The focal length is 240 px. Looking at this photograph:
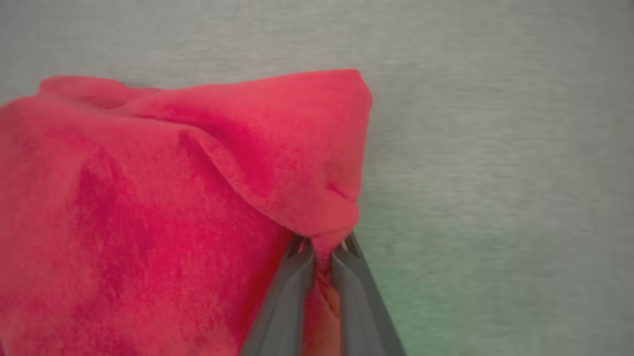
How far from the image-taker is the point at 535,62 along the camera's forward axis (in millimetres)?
145

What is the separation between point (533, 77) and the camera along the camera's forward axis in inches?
5.56

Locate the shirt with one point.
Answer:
[173,198]

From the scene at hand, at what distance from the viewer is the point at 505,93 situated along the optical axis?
140 millimetres

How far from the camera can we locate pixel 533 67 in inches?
5.68
